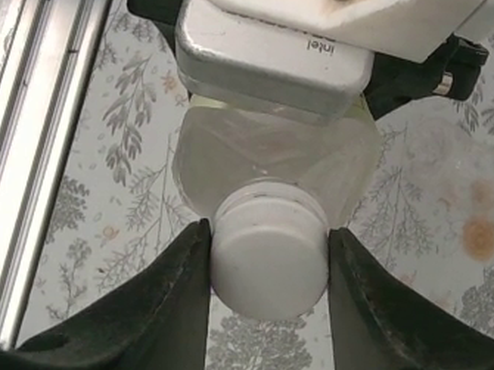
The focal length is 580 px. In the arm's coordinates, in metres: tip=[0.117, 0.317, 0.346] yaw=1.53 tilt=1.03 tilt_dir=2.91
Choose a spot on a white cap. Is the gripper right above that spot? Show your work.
White cap: pixel (270, 241)
Going straight down, the gripper lands at: (270, 238)
Gap right in the image ≈ -0.003 m
Gap up in the image ≈ -0.001 m
Image right, in the arm's axes = (cos(yaw), sin(yaw)) = (cos(1.53), sin(1.53)) = (0.041, 0.999)
Image up, in the arm's axes = (-sin(yaw), cos(yaw)) = (-0.999, 0.041)
Move = gap right · image right + gap up · image up = -0.003 · (0.041, 0.999) + (-0.001) · (-0.999, 0.041) = (0.001, -0.003) m
Goal = tip + move = (0.117, 0.317) + (0.001, -0.003) = (0.118, 0.314) m
Distance to move = √(0.001² + (-0.003)²) = 0.003 m
Lined up (within 0.02 m)? 0.003 < 0.02, so yes
